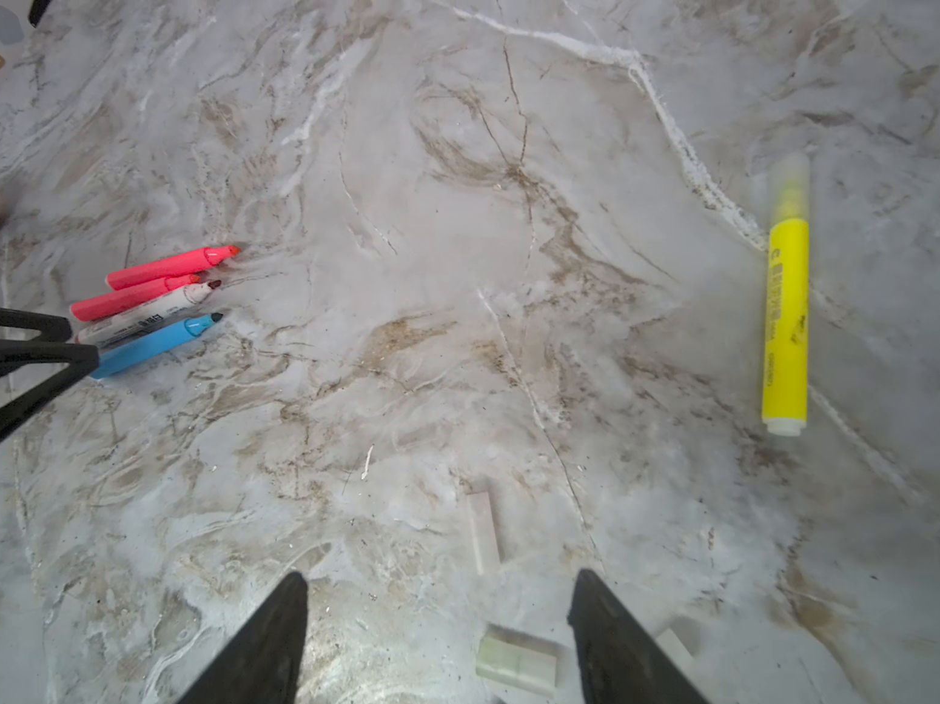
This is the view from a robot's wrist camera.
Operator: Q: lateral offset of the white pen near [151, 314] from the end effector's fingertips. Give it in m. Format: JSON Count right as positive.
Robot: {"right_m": -0.217}
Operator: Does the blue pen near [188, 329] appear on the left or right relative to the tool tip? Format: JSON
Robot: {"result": "left"}
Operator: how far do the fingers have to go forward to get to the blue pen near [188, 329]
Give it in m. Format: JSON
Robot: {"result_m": 0.206}
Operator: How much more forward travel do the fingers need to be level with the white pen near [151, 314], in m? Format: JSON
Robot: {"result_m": 0.221}
